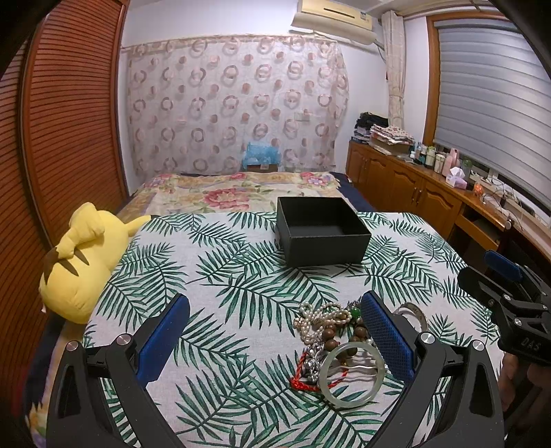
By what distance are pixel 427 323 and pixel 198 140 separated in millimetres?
2173

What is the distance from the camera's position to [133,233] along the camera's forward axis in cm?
62.0

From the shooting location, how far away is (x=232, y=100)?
1.718m

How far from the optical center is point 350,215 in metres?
0.361

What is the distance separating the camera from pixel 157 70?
1344 millimetres

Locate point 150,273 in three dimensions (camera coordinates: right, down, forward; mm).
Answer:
(-191, 59, 281)

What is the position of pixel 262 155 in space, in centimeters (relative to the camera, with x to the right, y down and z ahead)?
(-12.9, -79.2, 201.2)

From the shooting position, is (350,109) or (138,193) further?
(350,109)

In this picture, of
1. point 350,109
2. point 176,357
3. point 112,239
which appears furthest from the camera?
point 350,109

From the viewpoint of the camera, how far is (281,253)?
33.8 cm

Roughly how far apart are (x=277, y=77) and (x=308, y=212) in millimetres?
1943

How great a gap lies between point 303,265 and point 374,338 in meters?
0.224

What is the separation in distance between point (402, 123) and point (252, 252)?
2.207 meters

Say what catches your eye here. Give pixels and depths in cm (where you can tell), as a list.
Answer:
- yellow plush toy (81,260)
- wooden sideboard (424,193): 120.4 cm
- jade bangle (351,374)
- floral cover (238,193): 122.8 cm

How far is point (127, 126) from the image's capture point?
157.8 centimetres

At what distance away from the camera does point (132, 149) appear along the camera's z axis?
1.729m

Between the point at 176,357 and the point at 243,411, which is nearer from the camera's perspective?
the point at 243,411

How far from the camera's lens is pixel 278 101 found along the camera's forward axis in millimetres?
1794
